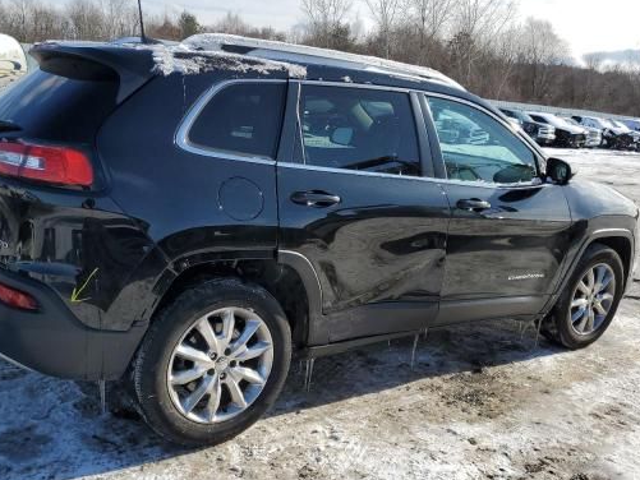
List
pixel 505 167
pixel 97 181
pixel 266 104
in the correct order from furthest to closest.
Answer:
pixel 505 167
pixel 266 104
pixel 97 181

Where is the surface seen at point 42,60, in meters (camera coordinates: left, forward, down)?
(1.36, 3.05, -0.88)

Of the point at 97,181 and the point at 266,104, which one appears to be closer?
the point at 97,181

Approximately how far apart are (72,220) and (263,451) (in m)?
1.45

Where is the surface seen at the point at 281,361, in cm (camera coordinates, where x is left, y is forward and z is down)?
(19, 320, 61)

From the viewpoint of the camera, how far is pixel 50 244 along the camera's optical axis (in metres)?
2.59

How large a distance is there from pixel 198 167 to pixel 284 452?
1.45m

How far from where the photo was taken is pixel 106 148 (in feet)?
8.69

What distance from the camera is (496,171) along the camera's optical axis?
4151 mm

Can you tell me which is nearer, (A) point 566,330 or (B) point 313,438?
(B) point 313,438

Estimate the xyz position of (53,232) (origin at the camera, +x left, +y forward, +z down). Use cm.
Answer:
(110, 258, -3)

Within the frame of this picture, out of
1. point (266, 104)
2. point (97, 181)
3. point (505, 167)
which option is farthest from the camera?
point (505, 167)

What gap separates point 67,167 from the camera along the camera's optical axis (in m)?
2.58

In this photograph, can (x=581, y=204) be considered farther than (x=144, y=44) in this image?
Yes

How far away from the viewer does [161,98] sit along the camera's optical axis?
281 centimetres

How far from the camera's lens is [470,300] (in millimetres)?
4004

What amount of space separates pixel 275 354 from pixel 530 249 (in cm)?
199

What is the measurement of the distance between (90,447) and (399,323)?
5.84ft

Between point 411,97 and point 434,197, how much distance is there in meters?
0.60

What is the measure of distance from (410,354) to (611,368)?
1.46 metres

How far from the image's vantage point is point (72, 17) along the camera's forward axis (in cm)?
4691

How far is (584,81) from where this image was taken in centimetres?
7929

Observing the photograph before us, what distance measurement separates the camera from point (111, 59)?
2.79m
